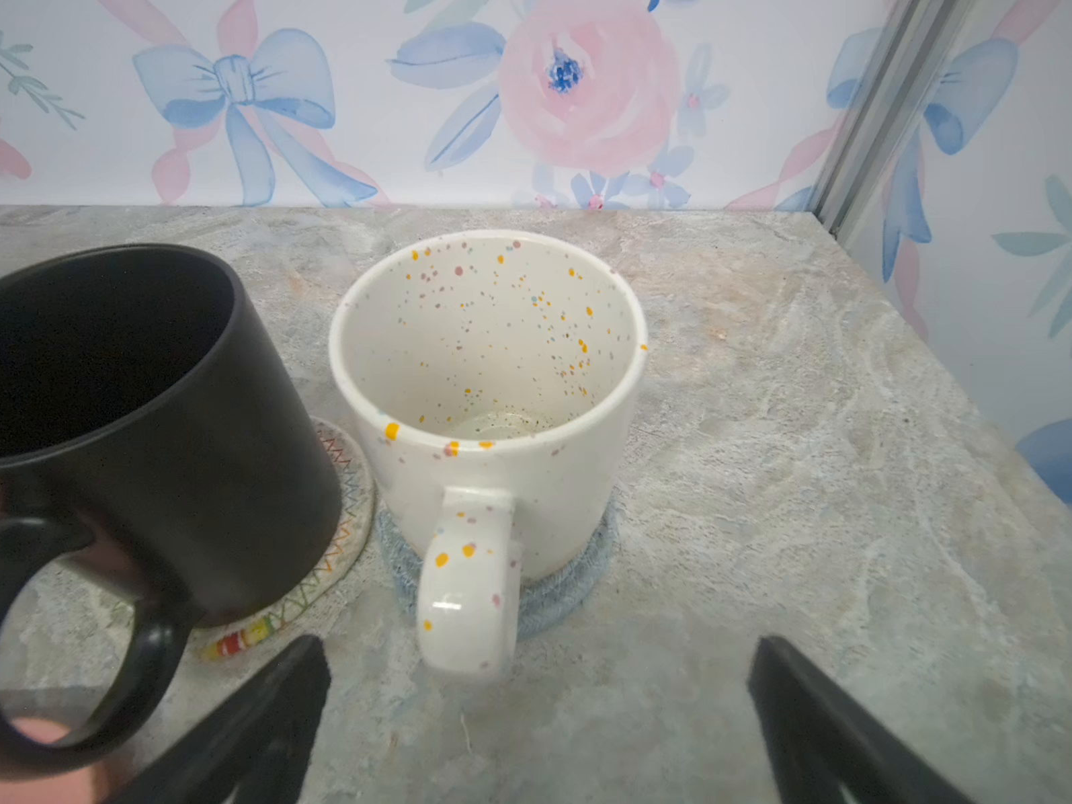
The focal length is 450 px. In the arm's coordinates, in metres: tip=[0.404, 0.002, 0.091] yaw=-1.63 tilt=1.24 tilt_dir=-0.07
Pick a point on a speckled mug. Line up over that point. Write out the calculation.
Speckled mug: pixel (486, 343)
Going straight down, the gripper lands at: (540, 744)
Offset right in the image: about -0.025 m
Offset up in the image: about 0.115 m
Image right, in the arm's axes = (cos(yaw), sin(yaw)) = (cos(-1.63), sin(-1.63)) = (-0.059, -0.998)
Image up, in the arm's axes = (-sin(yaw), cos(yaw)) = (0.998, -0.059)
Move = offset right * image right + offset up * image up = -0.025 * (-0.059, -0.998) + 0.115 * (0.998, -0.059) = (0.116, 0.018) m
Target = tip + move = (0.404, 0.002) + (0.116, 0.018) = (0.520, 0.020) m
Distance to move = sqrt(0.116^2 + 0.018^2) = 0.117 m
Lined up to begin with (within 0.02 m)? 0.117 >= 0.02, so no
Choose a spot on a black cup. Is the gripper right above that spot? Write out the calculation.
Black cup: pixel (124, 441)
Going straight down, the gripper lands at: (540, 744)
Offset right in the image: about -0.099 m
Offset up in the image: about 0.036 m
Image right, in the arm's axes = (cos(yaw), sin(yaw)) = (cos(-1.63), sin(-1.63)) = (-0.059, -0.998)
Image up, in the arm's axes = (-sin(yaw), cos(yaw)) = (0.998, -0.059)
Move = offset right * image right + offset up * image up = -0.099 * (-0.059, -0.998) + 0.036 * (0.998, -0.059) = (0.042, 0.097) m
Target = tip + move = (0.404, 0.002) + (0.042, 0.097) = (0.446, 0.099) m
Distance to move = sqrt(0.042^2 + 0.097^2) = 0.106 m
Lined up (within 0.02 m)? 0.106 >= 0.02, so no
